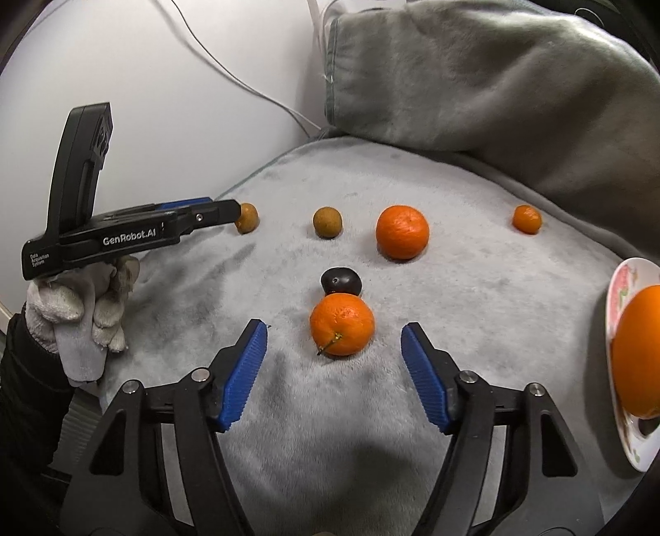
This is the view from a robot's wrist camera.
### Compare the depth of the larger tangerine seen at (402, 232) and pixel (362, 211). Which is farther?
pixel (362, 211)

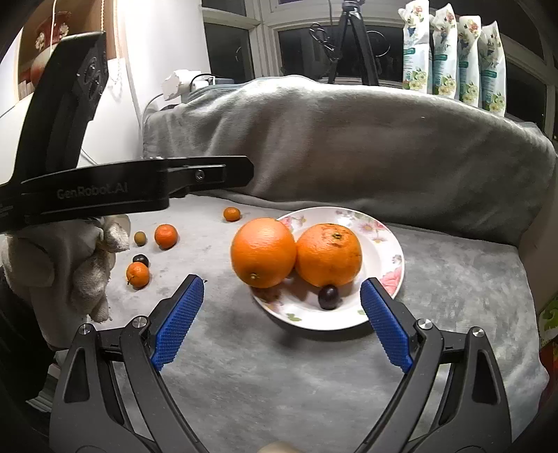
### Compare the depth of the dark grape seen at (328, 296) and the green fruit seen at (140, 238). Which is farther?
the green fruit

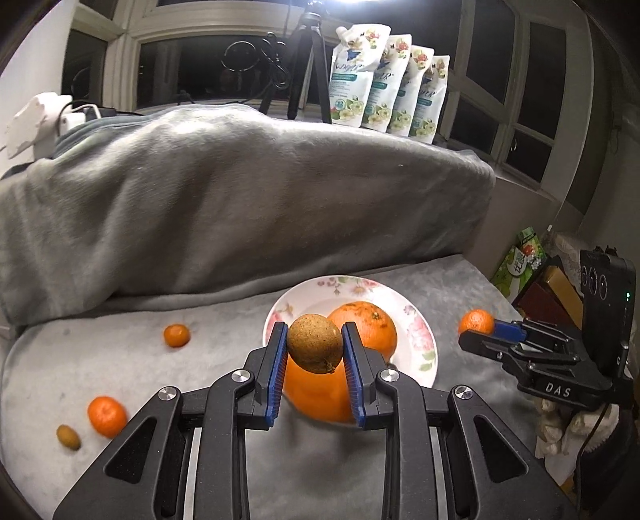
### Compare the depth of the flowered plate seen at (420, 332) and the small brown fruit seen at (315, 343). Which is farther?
the flowered plate

